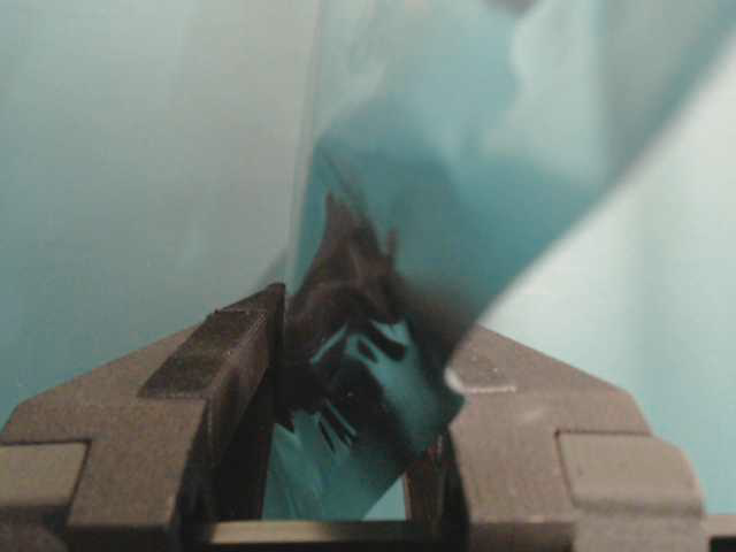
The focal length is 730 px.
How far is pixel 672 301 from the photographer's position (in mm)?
208

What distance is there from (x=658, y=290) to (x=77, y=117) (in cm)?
17.0

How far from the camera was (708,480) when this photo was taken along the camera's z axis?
0.18 metres

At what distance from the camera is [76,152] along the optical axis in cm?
19.5

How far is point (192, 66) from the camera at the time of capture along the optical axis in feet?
0.70

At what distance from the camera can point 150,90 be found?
0.21 metres

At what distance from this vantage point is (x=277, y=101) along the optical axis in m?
0.21

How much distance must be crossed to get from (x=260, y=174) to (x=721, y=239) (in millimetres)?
140

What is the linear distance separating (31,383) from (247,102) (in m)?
0.10

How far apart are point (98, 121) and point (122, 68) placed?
0.02 meters

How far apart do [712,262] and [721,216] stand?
1.8cm

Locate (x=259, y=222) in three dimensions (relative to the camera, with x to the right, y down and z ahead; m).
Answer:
(-0.025, -0.013, 0.193)

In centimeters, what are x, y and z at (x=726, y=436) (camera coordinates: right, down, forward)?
(9.7, 4.3, 19.0)

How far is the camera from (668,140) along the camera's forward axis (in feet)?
0.77

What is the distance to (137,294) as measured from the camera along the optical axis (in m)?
0.18

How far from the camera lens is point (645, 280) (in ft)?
0.69

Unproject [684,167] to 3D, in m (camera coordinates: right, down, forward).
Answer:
(0.105, -0.033, 0.231)

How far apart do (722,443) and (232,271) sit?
0.13 m
